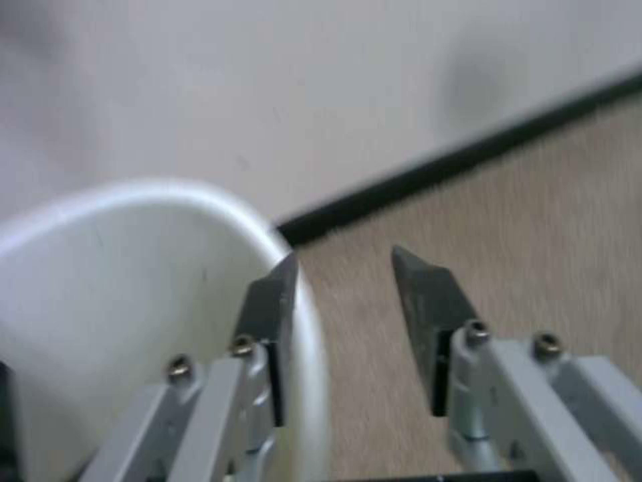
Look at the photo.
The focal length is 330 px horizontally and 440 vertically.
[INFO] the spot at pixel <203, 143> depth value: 41.6 centimeters.
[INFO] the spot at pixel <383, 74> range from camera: 43.6 centimeters.
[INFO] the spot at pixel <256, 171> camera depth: 45.5 centimeters.
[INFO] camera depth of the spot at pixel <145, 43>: 34.4 centimeters.
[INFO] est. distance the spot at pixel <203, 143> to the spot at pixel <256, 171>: 7.5 centimeters.
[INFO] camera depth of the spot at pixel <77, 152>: 38.3 centimeters.
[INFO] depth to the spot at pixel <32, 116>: 35.3 centimeters.
